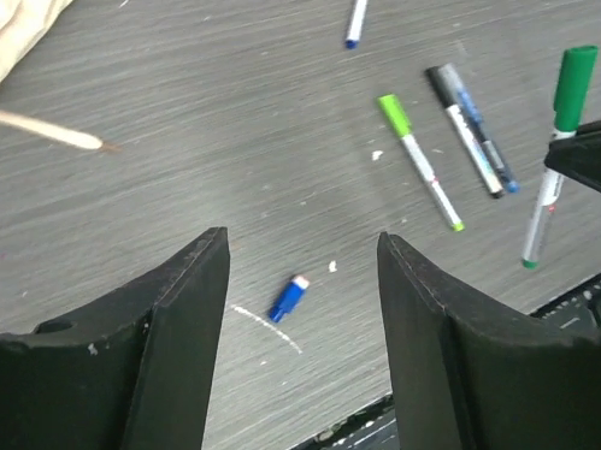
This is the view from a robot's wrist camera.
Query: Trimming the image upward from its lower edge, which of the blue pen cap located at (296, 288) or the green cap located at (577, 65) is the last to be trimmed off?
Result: the green cap
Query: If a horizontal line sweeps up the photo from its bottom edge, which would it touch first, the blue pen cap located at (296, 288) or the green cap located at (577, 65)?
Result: the blue pen cap
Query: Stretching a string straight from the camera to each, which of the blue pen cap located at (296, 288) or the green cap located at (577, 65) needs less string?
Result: the green cap
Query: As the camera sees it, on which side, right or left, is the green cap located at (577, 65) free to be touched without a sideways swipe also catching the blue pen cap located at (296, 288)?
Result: right
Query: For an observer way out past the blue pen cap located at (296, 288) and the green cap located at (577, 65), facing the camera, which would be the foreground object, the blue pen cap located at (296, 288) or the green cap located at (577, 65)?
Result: the blue pen cap
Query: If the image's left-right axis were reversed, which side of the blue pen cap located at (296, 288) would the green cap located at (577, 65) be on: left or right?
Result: left
